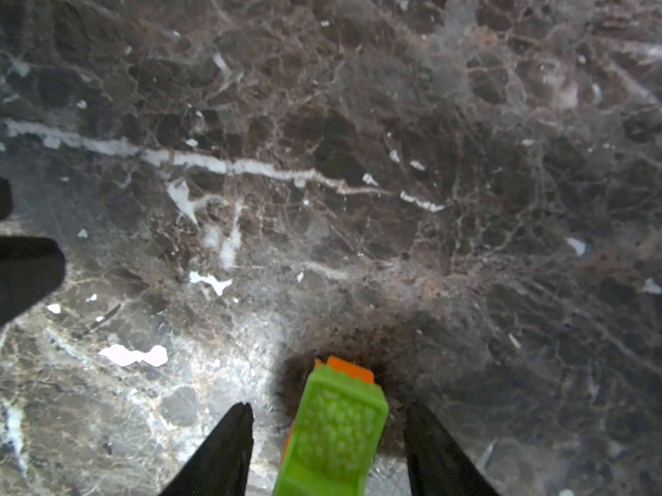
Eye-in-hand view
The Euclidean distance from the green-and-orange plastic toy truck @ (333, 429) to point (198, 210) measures 9 cm.
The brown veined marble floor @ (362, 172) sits 11 cm from the camera.
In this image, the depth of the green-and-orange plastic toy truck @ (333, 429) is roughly 8 cm.
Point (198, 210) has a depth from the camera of 12 cm.
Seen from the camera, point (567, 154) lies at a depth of 11 cm.
